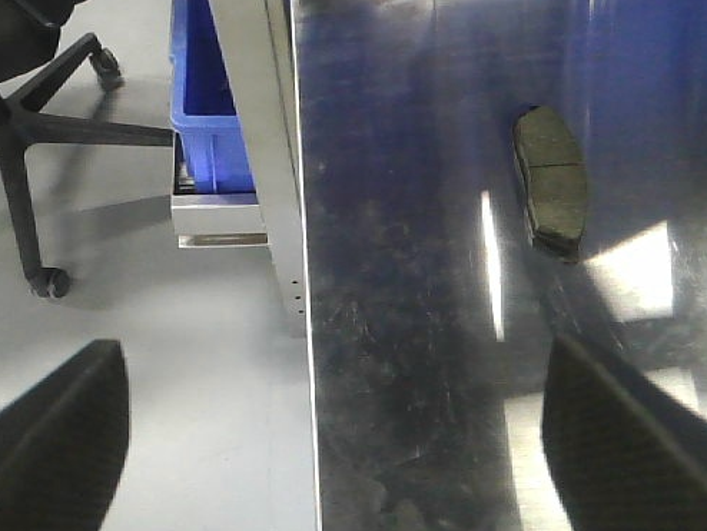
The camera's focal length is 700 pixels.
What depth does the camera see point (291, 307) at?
112.1 cm
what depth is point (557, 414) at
10.5 cm
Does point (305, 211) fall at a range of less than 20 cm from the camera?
No
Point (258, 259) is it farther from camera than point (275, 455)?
Yes
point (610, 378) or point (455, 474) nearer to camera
Point (610, 378)
